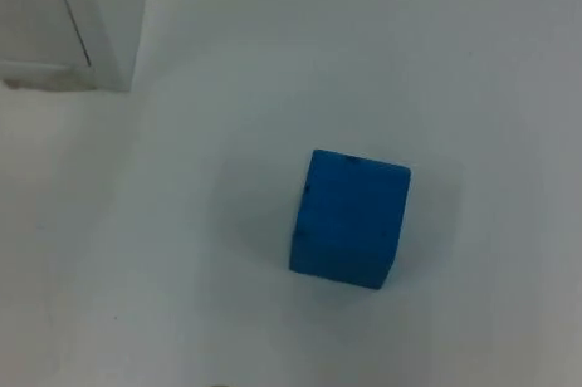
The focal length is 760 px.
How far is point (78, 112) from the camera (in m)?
0.45
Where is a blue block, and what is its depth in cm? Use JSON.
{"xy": [352, 219], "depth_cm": 36.6}
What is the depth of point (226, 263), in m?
0.41
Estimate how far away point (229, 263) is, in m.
0.41
